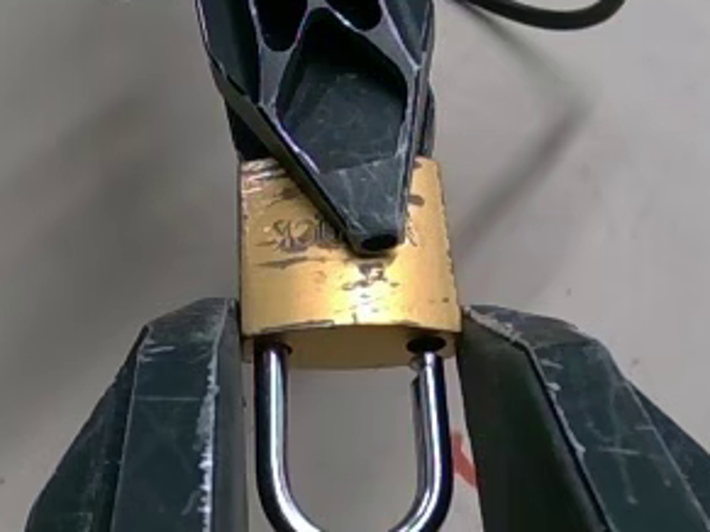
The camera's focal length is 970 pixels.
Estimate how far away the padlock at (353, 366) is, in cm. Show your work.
Physical size ≈ 2.0 cm
Opposite edges: (255, 368), (443, 365)
Size in pixels = √((443 − 255)² + (368 − 365)²) = 188 px
Depth = focal length × physical size / size in pixels = 970 × 2.0 / 188 = 10.3 cm
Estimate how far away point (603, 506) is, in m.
0.066
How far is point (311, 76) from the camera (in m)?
0.118
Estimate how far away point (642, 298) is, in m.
0.250
